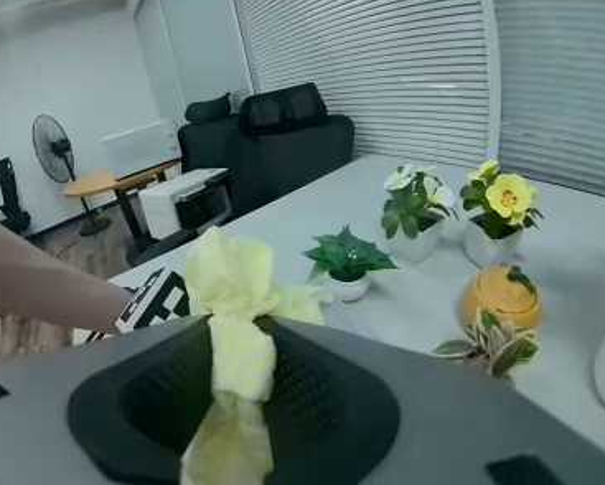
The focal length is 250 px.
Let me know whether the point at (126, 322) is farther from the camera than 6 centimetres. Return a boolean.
True
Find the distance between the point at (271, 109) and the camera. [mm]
I'd say 917 millimetres.
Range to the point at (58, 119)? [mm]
Somewhere near 1804 millimetres.
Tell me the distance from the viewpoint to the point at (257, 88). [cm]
116.8 centimetres.
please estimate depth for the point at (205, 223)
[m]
Roughly 1.105 metres from the viewpoint.
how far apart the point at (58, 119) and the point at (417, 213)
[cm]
Estimated: 362.6 centimetres.
